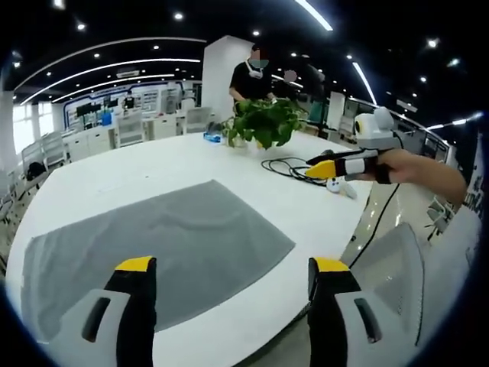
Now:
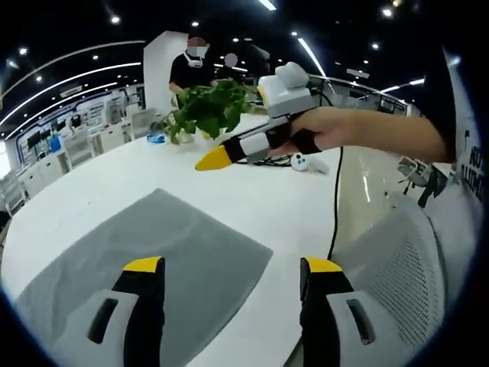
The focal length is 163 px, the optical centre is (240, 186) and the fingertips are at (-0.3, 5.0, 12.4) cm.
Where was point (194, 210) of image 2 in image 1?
[241, 203]
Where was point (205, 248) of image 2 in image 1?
[243, 233]
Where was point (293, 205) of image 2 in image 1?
[320, 217]
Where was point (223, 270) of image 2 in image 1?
[254, 249]
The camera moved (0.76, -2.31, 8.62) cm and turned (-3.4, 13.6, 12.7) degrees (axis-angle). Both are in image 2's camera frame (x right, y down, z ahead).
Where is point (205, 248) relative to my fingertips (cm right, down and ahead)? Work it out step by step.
Same point in image 1: (243, 233)
Lens distortion: too large to triangulate
Depth ≈ 25.8 cm
Right of the camera ≈ -5.8 cm
Down from the camera ≈ 10.7 cm
Offset = (right, down, depth) - fingertips = (-5.8, 10.7, 25.8) - (-0.3, 5.0, 12.4) = (-5.5, 5.7, 13.4) cm
Between the fingers? no
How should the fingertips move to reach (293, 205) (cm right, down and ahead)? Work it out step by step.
Same point in image 1: (320, 217)
Lens distortion: too large to triangulate
Depth ≈ 36.2 cm
Right of the camera ≈ 12.3 cm
Down from the camera ≈ 4.5 cm
Offset = (right, down, depth) - fingertips = (12.3, 4.5, 36.2) - (-0.3, 5.0, 12.4) = (12.6, -0.5, 23.8) cm
Between the fingers? no
